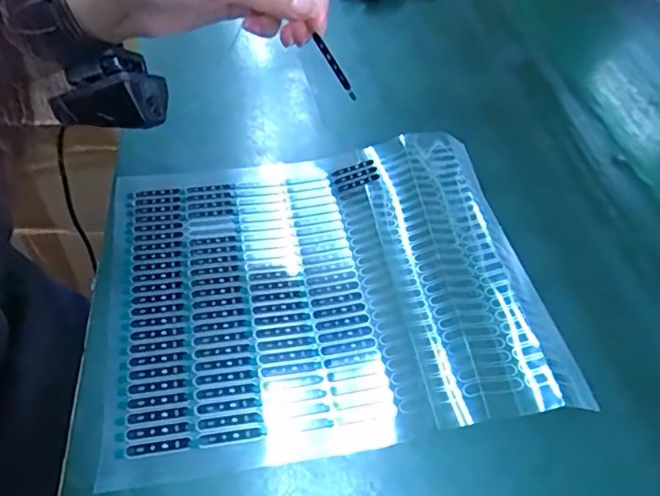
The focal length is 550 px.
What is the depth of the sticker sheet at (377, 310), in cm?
35.0
